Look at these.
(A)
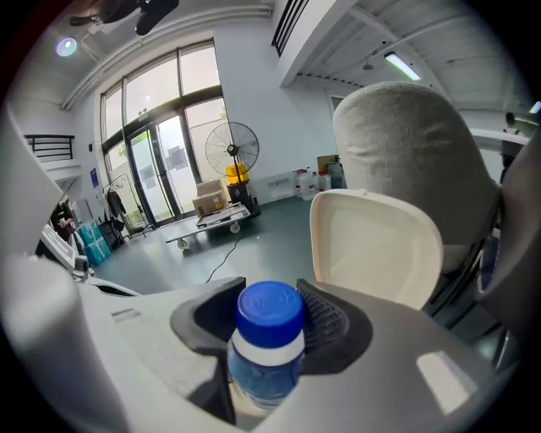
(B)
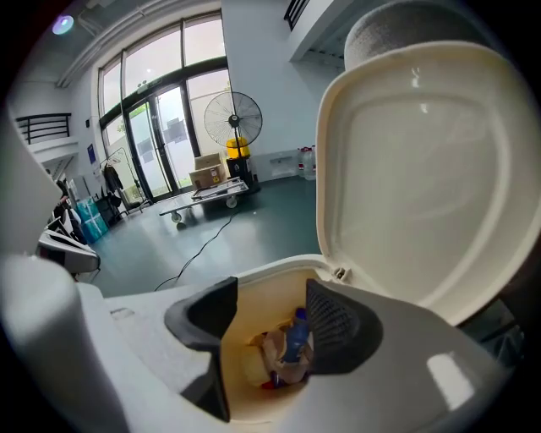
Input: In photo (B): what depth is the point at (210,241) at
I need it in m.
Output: 0.97
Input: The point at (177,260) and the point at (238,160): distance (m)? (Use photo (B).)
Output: 1.79
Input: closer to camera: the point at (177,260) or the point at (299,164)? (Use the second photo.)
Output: point at (177,260)
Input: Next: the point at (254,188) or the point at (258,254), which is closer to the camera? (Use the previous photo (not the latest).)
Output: point at (258,254)
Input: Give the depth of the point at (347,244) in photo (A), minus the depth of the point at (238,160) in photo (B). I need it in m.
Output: -1.88
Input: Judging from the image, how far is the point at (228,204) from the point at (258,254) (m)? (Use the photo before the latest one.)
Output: 1.95
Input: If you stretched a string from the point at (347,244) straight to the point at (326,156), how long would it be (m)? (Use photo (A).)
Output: 3.16
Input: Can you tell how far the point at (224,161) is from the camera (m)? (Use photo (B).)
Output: 2.40
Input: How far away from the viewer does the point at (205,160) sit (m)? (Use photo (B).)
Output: 2.05
